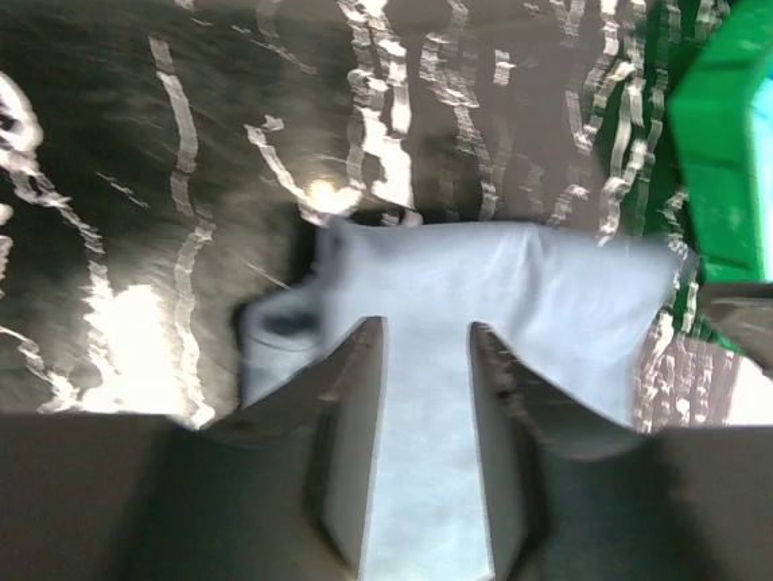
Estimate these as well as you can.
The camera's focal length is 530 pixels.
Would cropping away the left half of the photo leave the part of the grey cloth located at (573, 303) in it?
yes

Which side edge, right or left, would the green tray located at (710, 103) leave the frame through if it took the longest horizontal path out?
left

